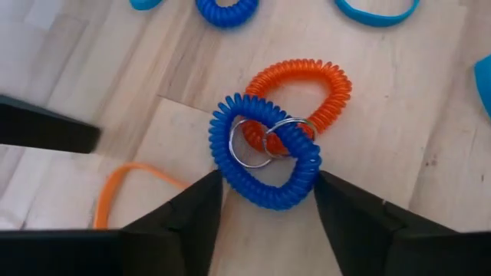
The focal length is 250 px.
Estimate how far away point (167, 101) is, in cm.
13.7
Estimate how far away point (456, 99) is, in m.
0.11
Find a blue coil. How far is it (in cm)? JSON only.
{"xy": [224, 16], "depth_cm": 13.4}
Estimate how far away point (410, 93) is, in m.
0.12
